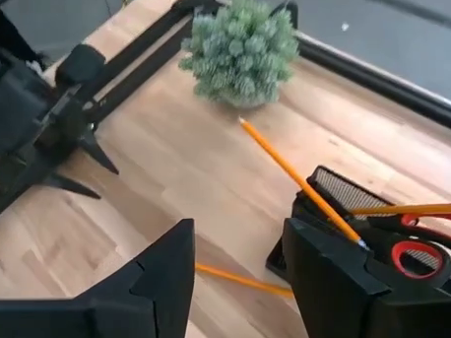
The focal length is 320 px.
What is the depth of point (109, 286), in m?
0.06
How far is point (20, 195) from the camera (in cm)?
47.5
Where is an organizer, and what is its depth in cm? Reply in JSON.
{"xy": [344, 192], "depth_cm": 31.7}
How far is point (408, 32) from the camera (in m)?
1.50
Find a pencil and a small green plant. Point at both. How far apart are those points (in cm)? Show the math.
Pencil: pixel (405, 210), depth ≈ 27.8 cm
Small green plant: pixel (239, 51), depth ≈ 38.3 cm
Gap across the image ≈ 22.5 cm
Depth gap = 38.3 − 27.8 = 10.5 cm
Straight-line distance = √(gap across the image² + depth gap²) = √(22.5² + 10.5²) = 24.8 cm
